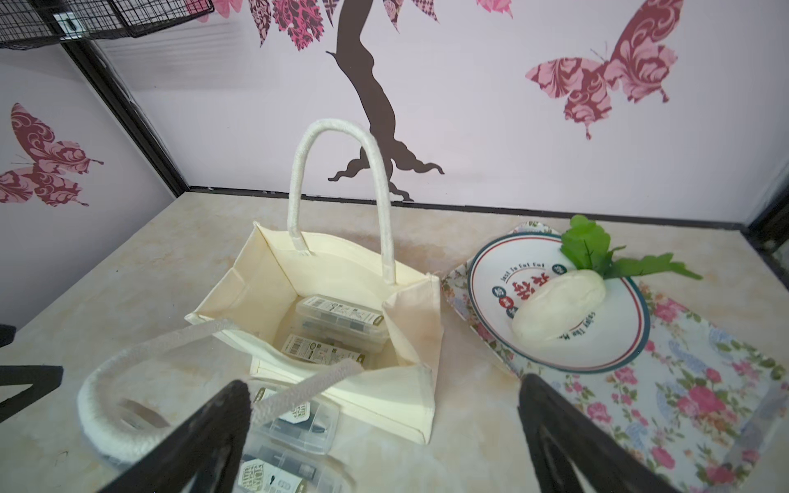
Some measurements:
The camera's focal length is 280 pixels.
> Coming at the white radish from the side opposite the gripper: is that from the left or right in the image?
right
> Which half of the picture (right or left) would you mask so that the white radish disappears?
right
